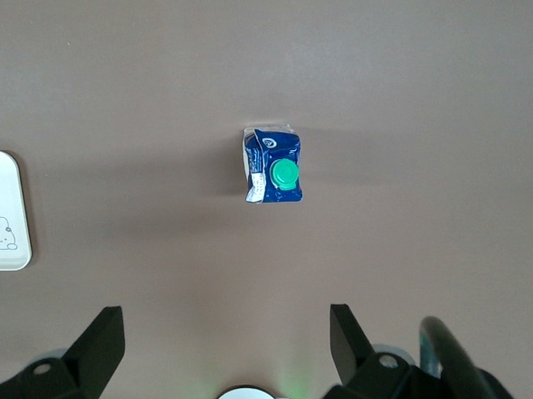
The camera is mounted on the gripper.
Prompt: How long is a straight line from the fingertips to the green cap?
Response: 248 mm.

